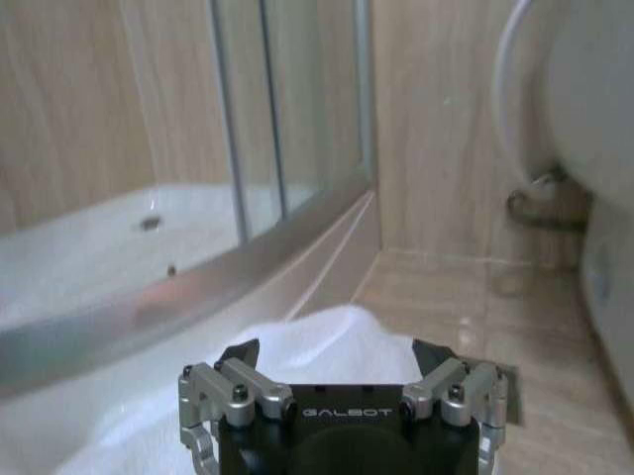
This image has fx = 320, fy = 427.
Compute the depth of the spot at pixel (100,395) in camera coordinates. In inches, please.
16.0 in
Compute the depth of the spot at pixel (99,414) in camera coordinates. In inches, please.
16.0 in
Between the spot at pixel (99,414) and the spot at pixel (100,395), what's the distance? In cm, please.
1.8 cm
